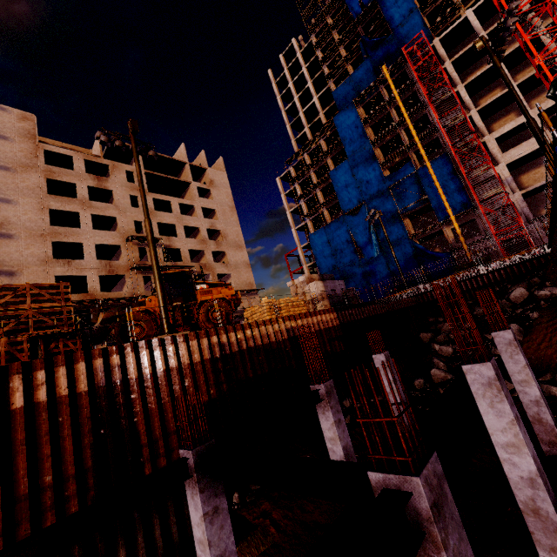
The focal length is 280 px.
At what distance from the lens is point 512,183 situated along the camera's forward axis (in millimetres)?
32469

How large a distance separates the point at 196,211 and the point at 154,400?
39.7m

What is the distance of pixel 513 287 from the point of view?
24.6 meters

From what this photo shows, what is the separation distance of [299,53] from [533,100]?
146 ft

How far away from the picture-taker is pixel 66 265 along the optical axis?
99.7 feet

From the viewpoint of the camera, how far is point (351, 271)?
4516cm

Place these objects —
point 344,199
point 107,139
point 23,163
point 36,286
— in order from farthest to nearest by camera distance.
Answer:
point 344,199 → point 23,163 → point 107,139 → point 36,286

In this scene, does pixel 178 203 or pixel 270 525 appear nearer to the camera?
pixel 270 525

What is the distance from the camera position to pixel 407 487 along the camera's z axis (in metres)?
2.93

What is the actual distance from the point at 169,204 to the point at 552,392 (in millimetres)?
46707

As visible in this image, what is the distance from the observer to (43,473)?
24.9 feet

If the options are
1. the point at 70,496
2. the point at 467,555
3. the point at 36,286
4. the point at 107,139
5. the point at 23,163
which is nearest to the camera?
the point at 467,555

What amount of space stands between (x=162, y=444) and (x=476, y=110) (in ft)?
154

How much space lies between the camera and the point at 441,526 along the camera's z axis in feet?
9.26

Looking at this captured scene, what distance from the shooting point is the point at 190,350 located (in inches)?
460

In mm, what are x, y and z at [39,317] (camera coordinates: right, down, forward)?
(-7633, 1237, 8898)

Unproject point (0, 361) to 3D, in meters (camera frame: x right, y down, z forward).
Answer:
(-8.32, 2.49, 8.34)

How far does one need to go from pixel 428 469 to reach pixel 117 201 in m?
42.7

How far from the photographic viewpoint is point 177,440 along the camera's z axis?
10.1 meters

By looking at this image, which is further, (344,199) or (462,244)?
(344,199)

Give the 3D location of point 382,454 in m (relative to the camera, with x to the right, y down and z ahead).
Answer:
(1.19, 2.01, 3.18)

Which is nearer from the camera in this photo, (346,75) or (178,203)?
(178,203)

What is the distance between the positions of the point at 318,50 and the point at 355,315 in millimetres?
58899
